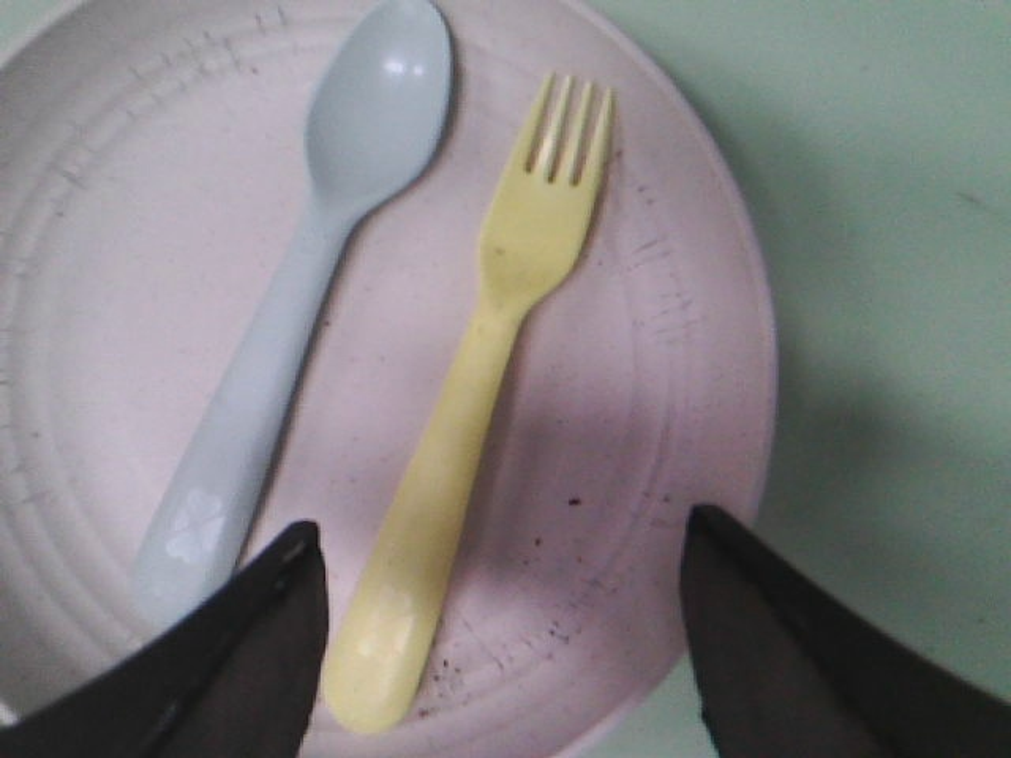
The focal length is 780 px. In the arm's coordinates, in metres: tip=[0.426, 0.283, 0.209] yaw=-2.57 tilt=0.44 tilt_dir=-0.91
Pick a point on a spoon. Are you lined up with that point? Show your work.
Spoon: pixel (376, 114)
Spot straight below the gripper: (531, 515)
Error right in the image ≈ -0.034 m
Error up in the image ≈ 0.097 m
Image right, in the arm's axes = (cos(yaw), sin(yaw)) = (cos(-2.57), sin(-2.57)) = (-0.841, -0.541)
Image up, in the arm's axes = (-sin(yaw), cos(yaw)) = (0.541, -0.841)
Move = error right × image right + error up × image up = -0.034 × (-0.841, -0.541) + 0.097 × (0.541, -0.841) = (0.081, -0.063) m
Goal = tip + move = (0.426, 0.283) + (0.081, -0.063) = (0.507, 0.220) m
Distance to move = √(0.081² + (-0.063)²) = 0.103 m
Lined up (within 0.02 m)? 0.103 ≥ 0.02, so no
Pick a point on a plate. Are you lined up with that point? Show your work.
Plate: pixel (152, 172)
Spot straight below the gripper: (531, 515)
Error right in the image ≈ -0.091 m
Error up in the image ≈ 0.086 m
Image right, in the arm's axes = (cos(yaw), sin(yaw)) = (cos(-2.57), sin(-2.57)) = (-0.841, -0.541)
Image up, in the arm's axes = (-sin(yaw), cos(yaw)) = (0.541, -0.841)
Move = error right × image right + error up × image up = -0.091 × (-0.841, -0.541) + 0.086 × (0.541, -0.841) = (0.123, -0.023) m
Goal = tip + move = (0.426, 0.283) + (0.123, -0.023) = (0.549, 0.260) m
Distance to move = √(0.123² + (-0.023)²) = 0.125 m
Lined up (within 0.02 m)? 0.125 ≥ 0.02, so no
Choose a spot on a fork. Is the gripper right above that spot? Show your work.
Fork: pixel (539, 217)
Spot straight below the gripper: (531, 515)
Error right in the image ≈ 0.004 m
Error up in the image ≈ 0.072 m
Image right, in the arm's axes = (cos(yaw), sin(yaw)) = (cos(-2.57), sin(-2.57)) = (-0.841, -0.541)
Image up, in the arm's axes = (-sin(yaw), cos(yaw)) = (0.541, -0.841)
Move = error right × image right + error up × image up = 0.004 × (-0.841, -0.541) + 0.072 × (0.541, -0.841) = (0.036, -0.063) m
Goal = tip + move = (0.426, 0.283) + (0.036, -0.063) = (0.462, 0.220) m
Distance to move = √(0.036² + (-0.063)²) = 0.073 m
Lined up (within 0.02 m)? 0.073 ≥ 0.02, so no
